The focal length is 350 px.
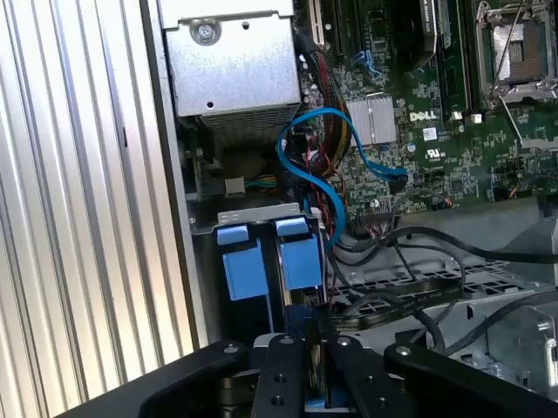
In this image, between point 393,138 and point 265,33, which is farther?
point 393,138

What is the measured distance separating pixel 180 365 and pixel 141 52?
323 mm

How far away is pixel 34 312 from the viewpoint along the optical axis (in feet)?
1.067

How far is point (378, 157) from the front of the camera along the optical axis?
12.91 inches

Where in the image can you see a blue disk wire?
(307, 176)

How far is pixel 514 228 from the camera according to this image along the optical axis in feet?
1.176

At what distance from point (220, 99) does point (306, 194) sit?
0.121 meters

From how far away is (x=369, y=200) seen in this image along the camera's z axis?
0.330 meters

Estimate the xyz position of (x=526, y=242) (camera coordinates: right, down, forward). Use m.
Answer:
(0.208, 0.024, 0.287)

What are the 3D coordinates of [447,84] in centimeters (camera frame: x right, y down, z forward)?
(15.9, -12.2, 32.2)

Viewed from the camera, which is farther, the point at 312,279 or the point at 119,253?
the point at 119,253

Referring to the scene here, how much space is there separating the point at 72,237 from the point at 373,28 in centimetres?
34.6

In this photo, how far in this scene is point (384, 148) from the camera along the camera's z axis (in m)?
0.326

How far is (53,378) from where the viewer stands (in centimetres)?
32.9

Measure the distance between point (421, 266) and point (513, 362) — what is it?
125 millimetres

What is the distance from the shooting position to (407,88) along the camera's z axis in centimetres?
32.7

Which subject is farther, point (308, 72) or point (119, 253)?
point (119, 253)

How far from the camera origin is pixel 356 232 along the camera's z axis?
0.334 meters
